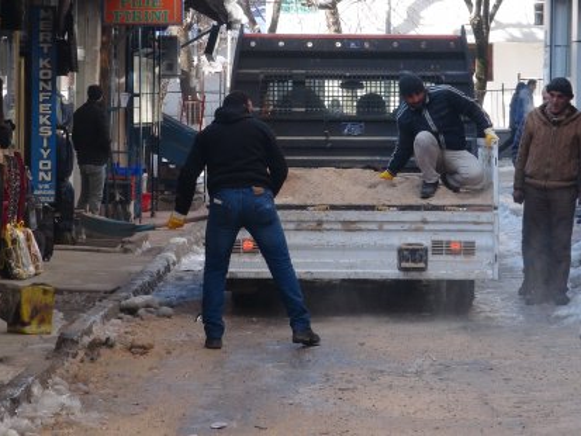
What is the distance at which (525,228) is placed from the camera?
13275mm

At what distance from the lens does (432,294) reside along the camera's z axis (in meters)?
14.0

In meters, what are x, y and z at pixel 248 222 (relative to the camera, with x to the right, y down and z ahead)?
(-0.31, 0.04, 10.91)

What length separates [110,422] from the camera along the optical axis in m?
8.35

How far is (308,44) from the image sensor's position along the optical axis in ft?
49.2

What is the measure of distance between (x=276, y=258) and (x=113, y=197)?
10.2 m

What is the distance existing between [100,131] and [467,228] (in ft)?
26.1

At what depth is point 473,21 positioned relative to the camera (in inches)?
1500

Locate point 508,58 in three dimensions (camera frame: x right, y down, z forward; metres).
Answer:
(7.57, -5.54, 51.75)

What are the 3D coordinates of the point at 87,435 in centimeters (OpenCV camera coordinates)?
(-108, 116, 800)

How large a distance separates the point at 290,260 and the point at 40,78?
6.10 metres

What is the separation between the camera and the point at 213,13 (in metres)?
23.6

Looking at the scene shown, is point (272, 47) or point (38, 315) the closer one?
point (38, 315)

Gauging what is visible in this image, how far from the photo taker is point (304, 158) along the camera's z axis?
14.3 metres

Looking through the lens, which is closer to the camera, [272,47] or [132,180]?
[272,47]

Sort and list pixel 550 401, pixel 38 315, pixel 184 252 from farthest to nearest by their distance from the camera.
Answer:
pixel 184 252 > pixel 38 315 > pixel 550 401

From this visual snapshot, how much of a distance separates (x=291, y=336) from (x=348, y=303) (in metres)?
2.16

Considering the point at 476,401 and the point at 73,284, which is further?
the point at 73,284

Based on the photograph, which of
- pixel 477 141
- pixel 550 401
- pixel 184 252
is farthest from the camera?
pixel 184 252

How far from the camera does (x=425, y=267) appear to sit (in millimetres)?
12294

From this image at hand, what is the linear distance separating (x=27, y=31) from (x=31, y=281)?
3.63 m

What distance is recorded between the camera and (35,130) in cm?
1627

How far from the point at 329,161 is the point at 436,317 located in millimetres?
2259
